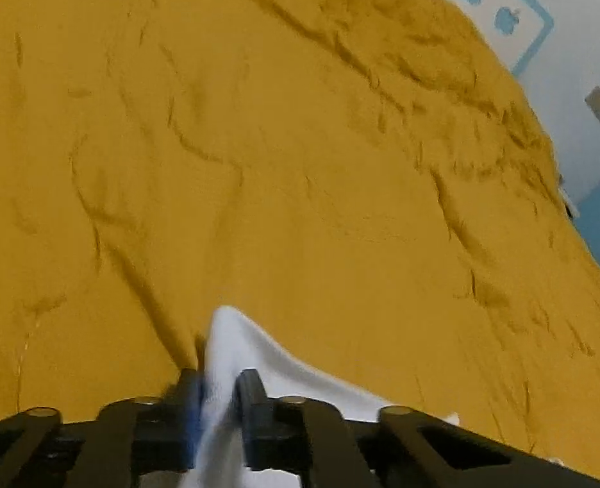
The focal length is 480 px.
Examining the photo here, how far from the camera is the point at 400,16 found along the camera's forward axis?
1.062 meters

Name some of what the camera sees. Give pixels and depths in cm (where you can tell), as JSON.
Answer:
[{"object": "white garment", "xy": [279, 373]}, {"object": "mustard-yellow bedspread", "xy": [29, 126], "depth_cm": 21.1}]

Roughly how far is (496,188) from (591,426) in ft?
1.369

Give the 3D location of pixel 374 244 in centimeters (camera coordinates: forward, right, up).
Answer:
(35.4, 5.6, 0.0)

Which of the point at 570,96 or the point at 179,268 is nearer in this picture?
the point at 179,268

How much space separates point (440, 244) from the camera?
1.431 ft

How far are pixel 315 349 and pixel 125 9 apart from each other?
340 millimetres

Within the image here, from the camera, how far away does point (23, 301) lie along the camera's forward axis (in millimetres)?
155

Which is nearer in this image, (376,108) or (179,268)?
(179,268)

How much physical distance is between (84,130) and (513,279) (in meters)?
0.455

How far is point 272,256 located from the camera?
0.269 meters

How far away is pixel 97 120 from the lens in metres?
0.250

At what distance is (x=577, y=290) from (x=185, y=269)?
70.2cm

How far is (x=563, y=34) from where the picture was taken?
1573 millimetres

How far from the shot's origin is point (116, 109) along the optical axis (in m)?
0.267

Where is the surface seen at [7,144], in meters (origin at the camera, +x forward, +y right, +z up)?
(0.194, -0.139, 0.050)

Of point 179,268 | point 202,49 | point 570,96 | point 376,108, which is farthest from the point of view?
point 570,96

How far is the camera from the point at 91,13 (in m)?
0.333
